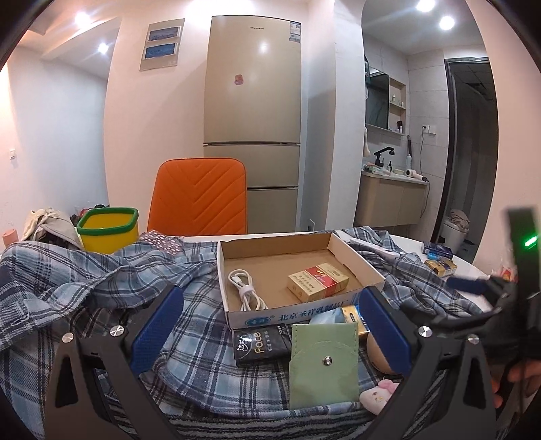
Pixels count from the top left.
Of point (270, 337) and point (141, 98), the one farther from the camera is point (141, 98).
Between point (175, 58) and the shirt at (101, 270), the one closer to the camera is the shirt at (101, 270).
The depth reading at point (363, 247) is 42 cm.
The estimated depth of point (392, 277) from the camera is 33 cm.
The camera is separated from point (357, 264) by 35 cm.
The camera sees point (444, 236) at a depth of 170 cm.
